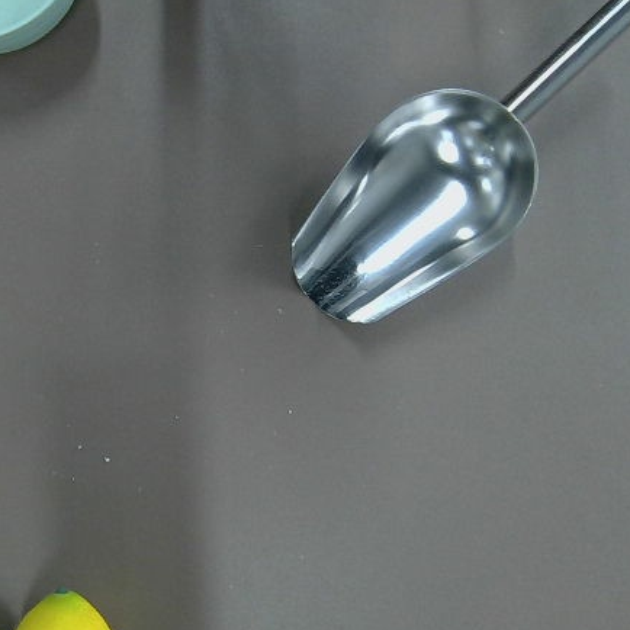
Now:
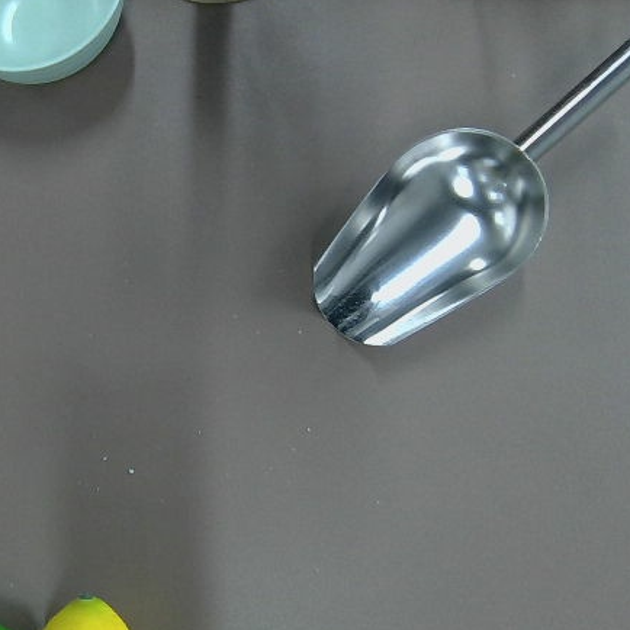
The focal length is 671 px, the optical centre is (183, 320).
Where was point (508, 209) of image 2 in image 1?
[496, 175]
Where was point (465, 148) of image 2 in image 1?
[449, 111]
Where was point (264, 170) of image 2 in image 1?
[240, 140]
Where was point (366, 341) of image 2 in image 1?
[349, 318]
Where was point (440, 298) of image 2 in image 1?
[426, 270]
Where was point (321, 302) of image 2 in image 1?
[301, 278]
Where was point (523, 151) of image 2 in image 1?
[511, 112]
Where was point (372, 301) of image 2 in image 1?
[355, 274]
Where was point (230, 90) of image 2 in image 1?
[201, 56]
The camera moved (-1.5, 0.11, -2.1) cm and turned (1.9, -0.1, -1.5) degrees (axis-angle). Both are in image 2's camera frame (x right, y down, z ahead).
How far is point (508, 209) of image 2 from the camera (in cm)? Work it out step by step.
Match in image 1: (496, 175)
Lens distortion: small
With the camera's turn undone = (496, 175) rotated by (-1.9, 0.1, 1.5) degrees = (499, 206)
Shift in x = 499 − 508 = -9 px, too small to triangulate
Depth ≈ 41.7 cm
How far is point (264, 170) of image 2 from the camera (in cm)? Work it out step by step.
Match in image 1: (240, 140)
Lens distortion: small
With the camera's turn undone = (240, 140) rotated by (-1.9, 0.1, 1.5) degrees = (245, 165)
Shift in x = 245 − 264 = -19 px
Pixels from centre = 245 − 183 = 62 px
Depth = (focal length × move right − pixels from centre × move ahead) ÷ shift = (671 × (-1.5) − 62 × (-2.1)) ÷ (-19) = (-1006.5 − (-130.2)) ÷ (-19) = -876.3 ÷ (-19) = 46.1 cm
